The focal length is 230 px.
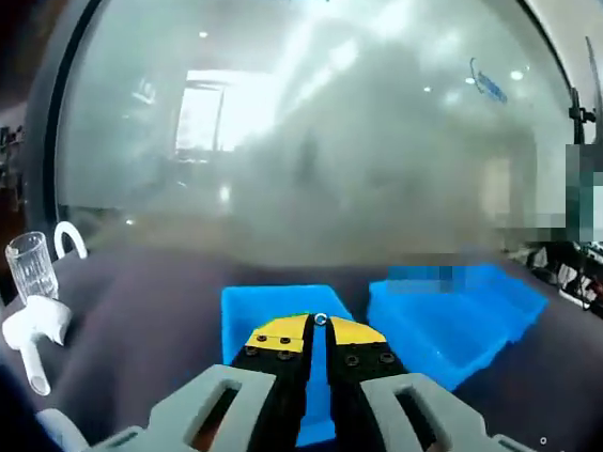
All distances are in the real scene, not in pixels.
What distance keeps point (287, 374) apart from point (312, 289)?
0.594 feet

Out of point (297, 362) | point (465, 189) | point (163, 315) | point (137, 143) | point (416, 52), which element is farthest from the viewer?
point (465, 189)

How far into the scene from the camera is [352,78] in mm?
334

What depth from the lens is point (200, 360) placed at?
17.8cm

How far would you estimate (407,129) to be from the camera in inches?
15.31

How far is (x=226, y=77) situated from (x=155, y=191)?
22.1 cm

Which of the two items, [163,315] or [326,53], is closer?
[163,315]

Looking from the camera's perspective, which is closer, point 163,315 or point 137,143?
point 163,315

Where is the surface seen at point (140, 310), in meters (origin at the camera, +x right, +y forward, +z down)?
(-0.207, 0.219, 0.107)

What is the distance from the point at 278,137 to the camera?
347mm

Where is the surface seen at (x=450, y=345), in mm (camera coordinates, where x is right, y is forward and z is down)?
(148, 169, 125)

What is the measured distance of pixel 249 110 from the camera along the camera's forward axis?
1.054 feet

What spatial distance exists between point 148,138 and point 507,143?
0.95 meters

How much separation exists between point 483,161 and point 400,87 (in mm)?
352

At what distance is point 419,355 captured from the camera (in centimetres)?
15.9

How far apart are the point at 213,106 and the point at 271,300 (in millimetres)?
299

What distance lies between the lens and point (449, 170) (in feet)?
1.46

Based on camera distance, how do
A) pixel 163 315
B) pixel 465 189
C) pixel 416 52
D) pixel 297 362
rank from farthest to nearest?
pixel 465 189
pixel 416 52
pixel 163 315
pixel 297 362

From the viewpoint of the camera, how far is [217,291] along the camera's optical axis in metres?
0.30

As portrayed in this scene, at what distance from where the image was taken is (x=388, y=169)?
1.339ft

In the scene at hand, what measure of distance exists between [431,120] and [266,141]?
1.151ft

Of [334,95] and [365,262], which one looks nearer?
[334,95]

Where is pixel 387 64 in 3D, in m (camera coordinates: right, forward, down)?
(0.159, 0.334, -0.315)
